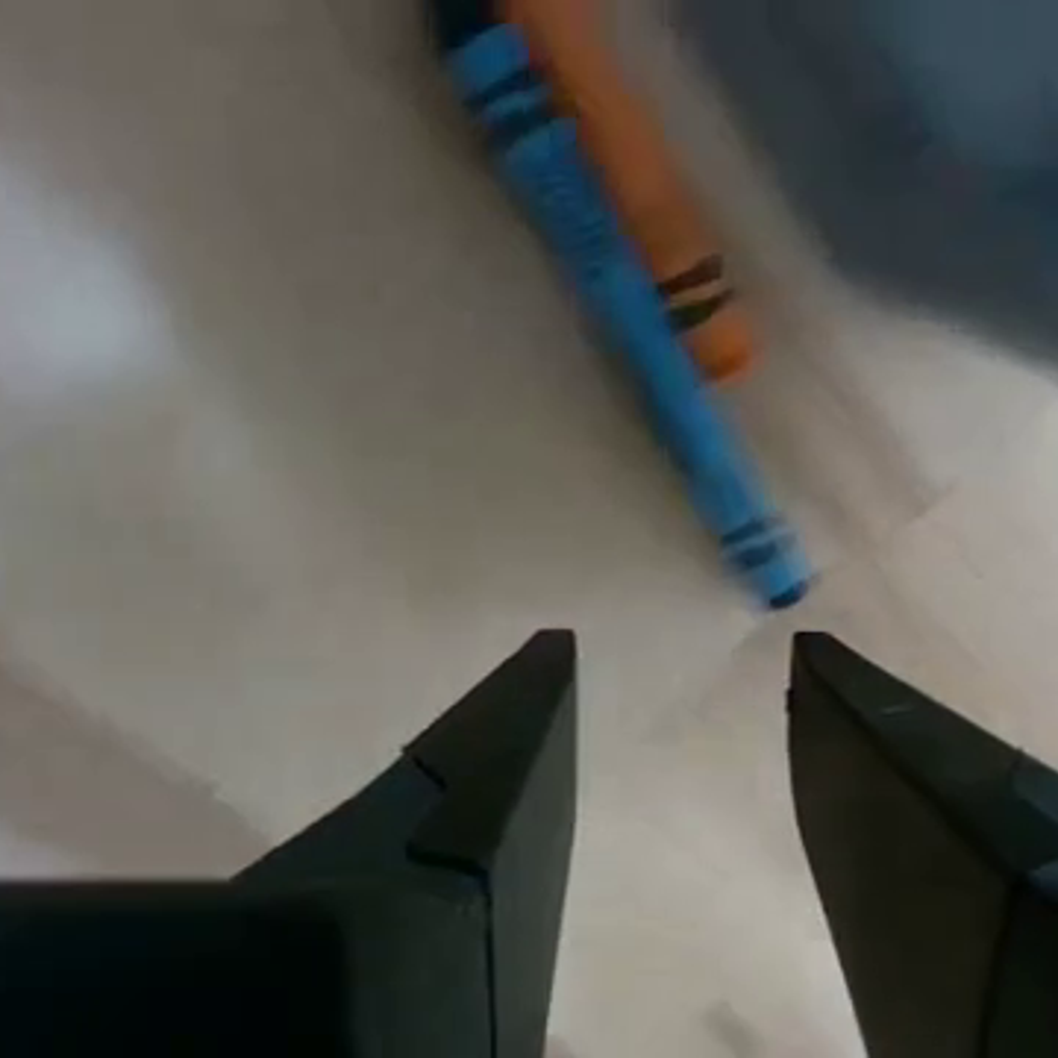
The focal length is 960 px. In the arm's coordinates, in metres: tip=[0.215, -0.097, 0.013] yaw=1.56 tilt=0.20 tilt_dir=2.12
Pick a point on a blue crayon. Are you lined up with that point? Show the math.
Blue crayon: pixel (624, 307)
Going straight down, the gripper lands at: (656, 609)
Gap right in the image ≈ -0.005 m
Gap up in the image ≈ 0.041 m
Image right, in the arm's axes = (cos(yaw), sin(yaw)) = (cos(1.56), sin(1.56)) = (0.011, 1.000)
Image up, in the arm's axes = (-sin(yaw), cos(yaw)) = (-1.000, 0.011)
Move = gap right · image right + gap up · image up = -0.005 · (0.011, 1.000) + 0.041 · (-1.000, 0.011) = (-0.041, -0.005) m
New position = tip + move = (0.215, -0.097) + (-0.041, -0.005) = (0.174, -0.102) m
Distance to move = √((-0.041)² + (-0.005)²) = 0.041 m
Lined up (within 0.02 m)? 0.041 ≥ 0.02, so no
